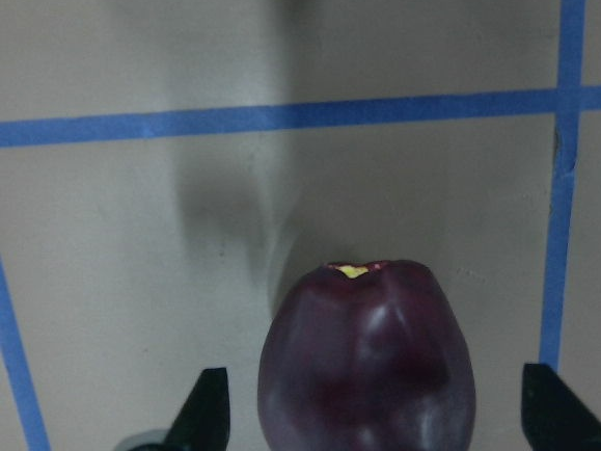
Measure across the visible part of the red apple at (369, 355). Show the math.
True size ~ 7.9 cm
Edge pixels: (262, 355), (468, 355)
Size in the image = 468 - 262 = 206 px
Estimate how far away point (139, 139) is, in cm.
17.4
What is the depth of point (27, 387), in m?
0.199
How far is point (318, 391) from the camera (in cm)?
16.3
